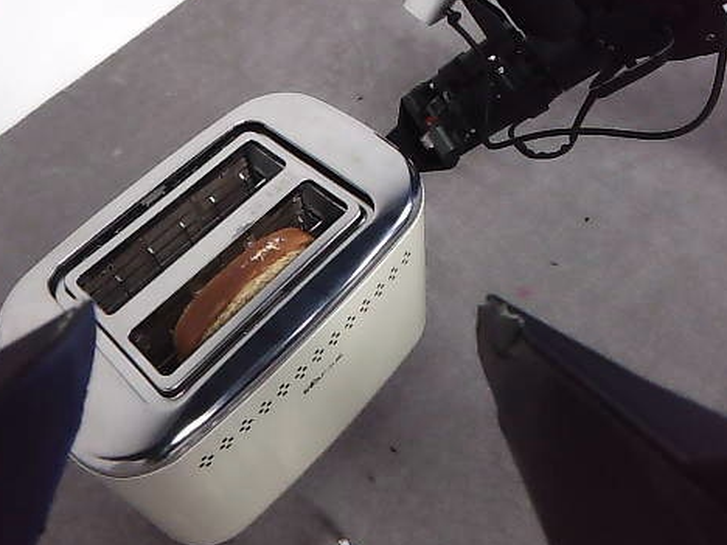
Does reaching the toaster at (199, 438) mean moving the hand left or right?
left
How far past the fingertips, in the pointing direction, is the bread? I need it in centimetres. Number only.
24.7
For the toaster, give the up-or-down offset from the gripper's boresight in the wrist image. I need it in centimetres. Number only. Use signs: + is down.
+17.1
Along the direction of approach, how far does the toaster lie ahead of the tips? I need it in centimetres. Number only.
16.7
Does the end effector have to travel left to line up with the bread?
yes
